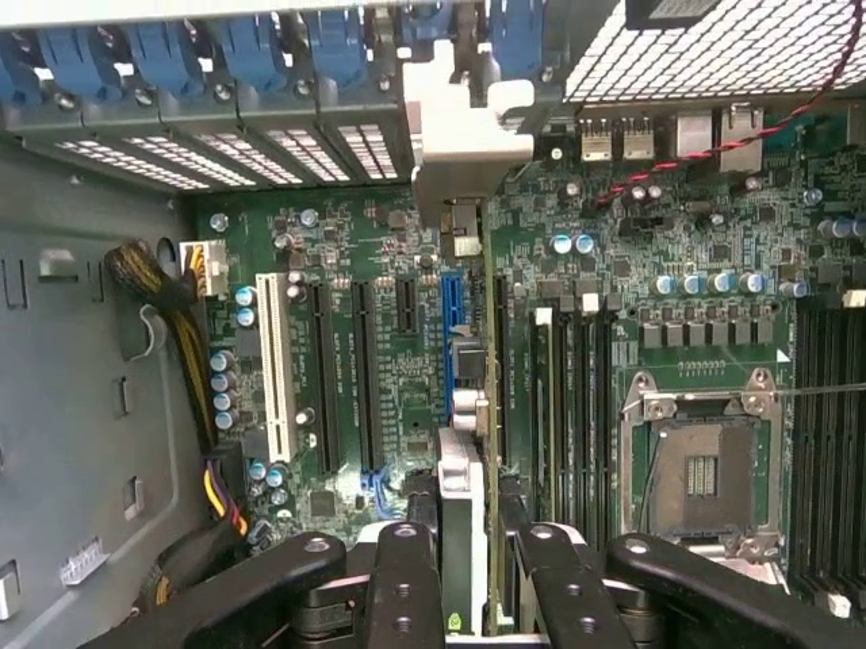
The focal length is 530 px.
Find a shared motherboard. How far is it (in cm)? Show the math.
Pixel: (654, 307)
Edges: (211, 350), (820, 350)
Span in pixels = 820 - 211 = 609 px
Physical span ≈ 28.5 cm
Distance = focal length × physical span / span in pixels = 530 × 28.5 / 609 = 24.8 cm
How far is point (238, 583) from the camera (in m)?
0.087
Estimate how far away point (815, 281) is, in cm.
24.3
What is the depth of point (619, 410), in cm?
25.0
